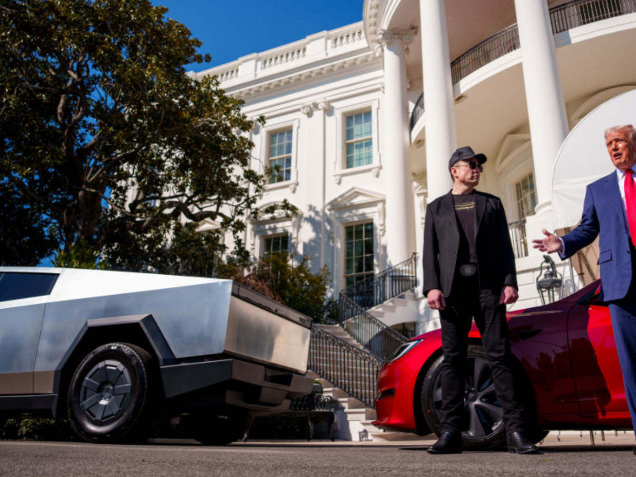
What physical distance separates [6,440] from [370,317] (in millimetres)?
7419

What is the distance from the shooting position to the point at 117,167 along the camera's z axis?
13968 mm

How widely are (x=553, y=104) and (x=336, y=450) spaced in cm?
923

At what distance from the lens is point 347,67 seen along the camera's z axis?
64.1 feet

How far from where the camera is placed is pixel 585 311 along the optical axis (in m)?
3.10

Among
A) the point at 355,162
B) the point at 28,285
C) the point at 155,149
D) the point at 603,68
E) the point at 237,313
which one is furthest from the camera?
the point at 355,162

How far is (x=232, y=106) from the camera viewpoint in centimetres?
1433

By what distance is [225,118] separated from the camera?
13.6 m

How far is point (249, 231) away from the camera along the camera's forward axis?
64.6 ft

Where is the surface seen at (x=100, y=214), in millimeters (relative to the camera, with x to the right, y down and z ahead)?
(-5822, -641, 14034)

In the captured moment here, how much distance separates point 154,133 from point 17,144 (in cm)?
302

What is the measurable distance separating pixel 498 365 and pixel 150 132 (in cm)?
1161

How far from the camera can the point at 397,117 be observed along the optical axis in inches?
627

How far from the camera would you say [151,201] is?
18524mm

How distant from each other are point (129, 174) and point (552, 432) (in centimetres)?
1212

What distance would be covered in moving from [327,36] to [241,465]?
2072cm

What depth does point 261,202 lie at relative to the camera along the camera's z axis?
65.0 ft

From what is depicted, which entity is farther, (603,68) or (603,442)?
(603,68)

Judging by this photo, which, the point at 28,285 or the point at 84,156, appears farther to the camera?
the point at 84,156

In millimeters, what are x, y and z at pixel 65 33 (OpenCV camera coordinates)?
(-5767, -4696, 12000)

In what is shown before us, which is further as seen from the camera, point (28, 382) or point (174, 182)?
point (174, 182)

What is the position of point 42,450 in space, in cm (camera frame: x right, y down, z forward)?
(-152, 117, 292)

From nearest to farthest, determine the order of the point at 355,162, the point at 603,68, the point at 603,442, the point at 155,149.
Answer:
the point at 603,442, the point at 603,68, the point at 155,149, the point at 355,162
